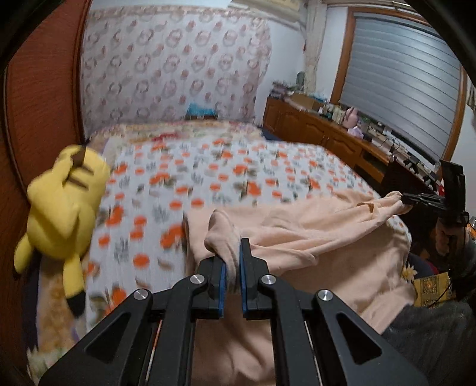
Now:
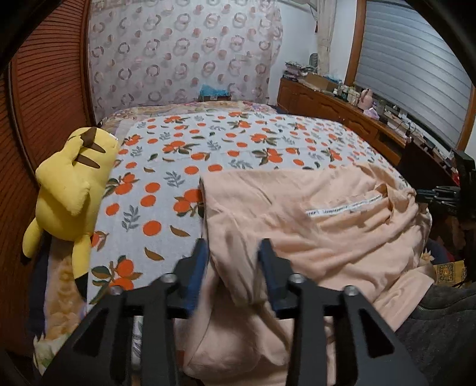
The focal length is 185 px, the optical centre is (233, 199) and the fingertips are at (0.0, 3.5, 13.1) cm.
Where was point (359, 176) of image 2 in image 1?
[335, 205]
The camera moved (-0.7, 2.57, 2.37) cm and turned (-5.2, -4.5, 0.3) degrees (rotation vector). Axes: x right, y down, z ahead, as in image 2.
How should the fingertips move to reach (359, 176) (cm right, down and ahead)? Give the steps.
Same point in image 1: (335, 205)
Lens distortion: too large to triangulate
Depth by eye ≈ 24.6 cm
Right of the camera ≈ 20.5 cm
Down from the camera ≈ -3.8 cm
Offset = (right, down, depth) - fingertips = (20.5, -3.8, 24.6) - (0.0, 3.5, 13.1) = (20.5, -7.3, 11.5) cm
Between the fingers? no
